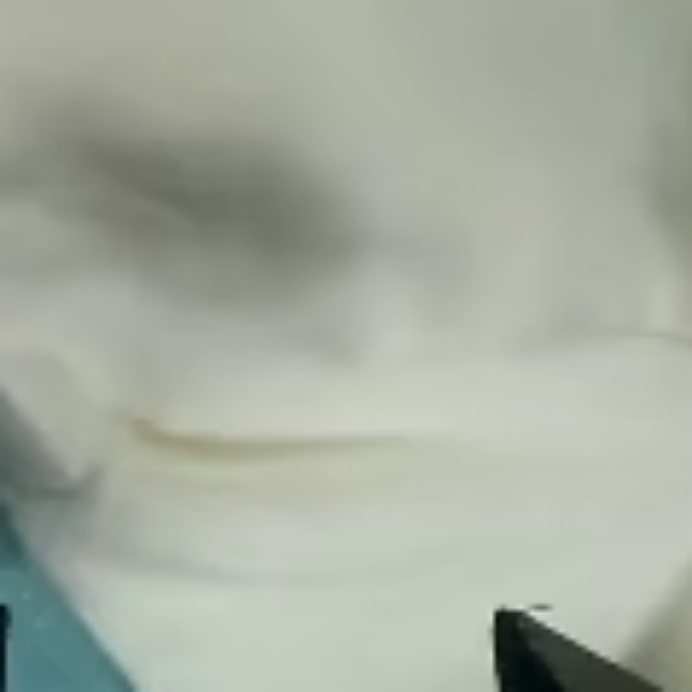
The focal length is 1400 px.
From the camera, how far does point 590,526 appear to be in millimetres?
264

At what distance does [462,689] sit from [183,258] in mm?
134

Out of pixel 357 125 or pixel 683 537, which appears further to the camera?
pixel 683 537

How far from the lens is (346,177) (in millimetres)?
182

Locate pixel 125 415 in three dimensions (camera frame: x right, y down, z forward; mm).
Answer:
(-29, 9, 185)

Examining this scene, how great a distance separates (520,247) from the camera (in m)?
0.207

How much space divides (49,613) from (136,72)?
8.3cm

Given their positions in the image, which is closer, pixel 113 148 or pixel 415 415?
pixel 113 148

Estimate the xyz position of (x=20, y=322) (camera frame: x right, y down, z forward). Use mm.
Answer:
(-39, -3, 166)

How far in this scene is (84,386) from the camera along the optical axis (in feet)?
0.584

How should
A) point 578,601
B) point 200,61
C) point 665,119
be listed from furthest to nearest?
1. point 578,601
2. point 665,119
3. point 200,61

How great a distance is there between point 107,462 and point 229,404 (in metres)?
0.019

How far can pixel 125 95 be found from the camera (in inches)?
6.19

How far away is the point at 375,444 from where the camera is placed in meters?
0.217

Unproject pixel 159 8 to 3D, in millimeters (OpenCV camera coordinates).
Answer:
(-20, -37, 153)

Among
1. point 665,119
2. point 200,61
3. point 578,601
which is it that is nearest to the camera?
point 200,61

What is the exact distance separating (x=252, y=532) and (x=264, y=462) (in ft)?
0.044

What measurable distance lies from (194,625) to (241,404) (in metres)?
0.043

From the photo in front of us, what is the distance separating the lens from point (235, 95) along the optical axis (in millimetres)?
165

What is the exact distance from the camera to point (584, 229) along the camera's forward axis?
214 mm

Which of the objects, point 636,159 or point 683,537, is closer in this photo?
point 636,159

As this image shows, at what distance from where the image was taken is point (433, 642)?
0.259 m
